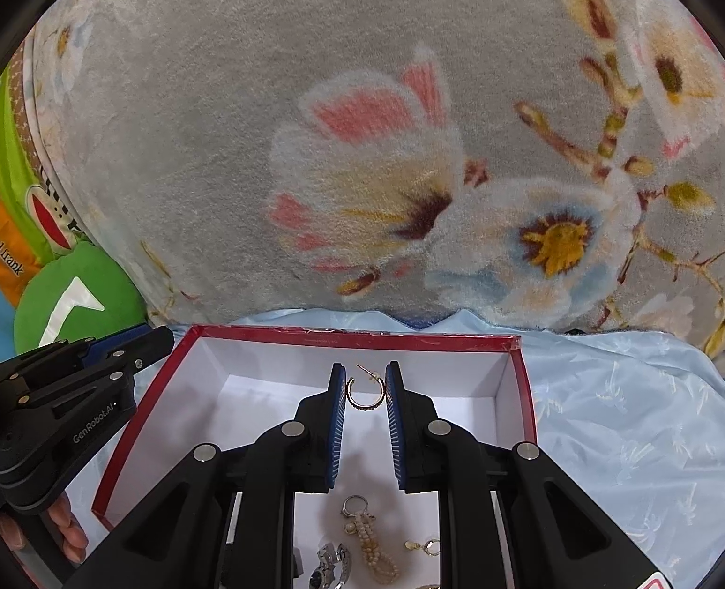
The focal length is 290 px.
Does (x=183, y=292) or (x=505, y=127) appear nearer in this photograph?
(x=505, y=127)

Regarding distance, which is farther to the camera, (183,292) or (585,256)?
(183,292)

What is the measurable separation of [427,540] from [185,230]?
1.296ft

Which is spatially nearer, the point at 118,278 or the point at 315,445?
the point at 315,445

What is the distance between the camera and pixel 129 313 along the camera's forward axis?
420 mm

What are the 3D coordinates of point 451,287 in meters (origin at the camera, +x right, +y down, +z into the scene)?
(0.088, -0.008, 0.282)

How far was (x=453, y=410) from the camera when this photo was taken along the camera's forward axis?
0.828ft

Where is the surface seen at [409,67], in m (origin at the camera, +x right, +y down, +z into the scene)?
(0.029, -0.146, 0.143)

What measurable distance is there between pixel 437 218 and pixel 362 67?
0.133 metres

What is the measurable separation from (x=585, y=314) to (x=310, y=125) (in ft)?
1.121

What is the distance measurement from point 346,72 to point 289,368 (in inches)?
10.63

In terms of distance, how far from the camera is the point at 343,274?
0.296m

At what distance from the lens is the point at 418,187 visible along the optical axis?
21.0 cm

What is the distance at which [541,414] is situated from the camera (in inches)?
8.64

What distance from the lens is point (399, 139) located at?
18.4cm

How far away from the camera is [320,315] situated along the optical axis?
338 millimetres

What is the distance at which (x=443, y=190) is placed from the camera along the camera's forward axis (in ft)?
0.682

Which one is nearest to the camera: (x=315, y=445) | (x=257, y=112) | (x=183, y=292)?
(x=315, y=445)

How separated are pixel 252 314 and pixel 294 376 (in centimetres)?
13.0

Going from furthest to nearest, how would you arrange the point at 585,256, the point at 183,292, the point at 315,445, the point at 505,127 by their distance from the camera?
the point at 183,292
the point at 585,256
the point at 505,127
the point at 315,445

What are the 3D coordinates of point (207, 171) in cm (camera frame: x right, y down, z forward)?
(-14.7, -11.7, 23.0)

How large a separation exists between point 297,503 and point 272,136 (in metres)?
0.311

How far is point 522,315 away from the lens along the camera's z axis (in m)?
0.277
